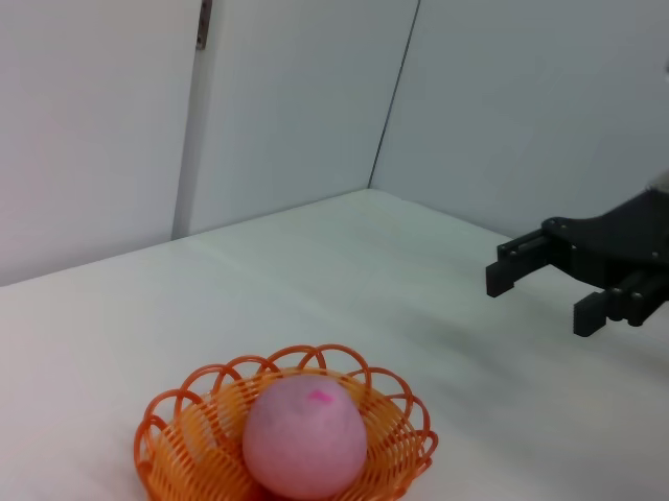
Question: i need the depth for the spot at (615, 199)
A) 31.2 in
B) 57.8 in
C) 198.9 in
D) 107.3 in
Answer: A

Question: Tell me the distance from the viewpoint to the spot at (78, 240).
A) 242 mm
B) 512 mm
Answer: B

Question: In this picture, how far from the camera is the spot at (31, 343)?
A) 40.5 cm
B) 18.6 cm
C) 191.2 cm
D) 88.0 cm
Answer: A

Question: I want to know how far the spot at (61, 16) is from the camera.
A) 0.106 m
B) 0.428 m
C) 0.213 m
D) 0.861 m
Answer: B

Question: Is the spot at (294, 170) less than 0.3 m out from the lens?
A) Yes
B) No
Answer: B

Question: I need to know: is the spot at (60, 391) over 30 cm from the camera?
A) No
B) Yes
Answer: B

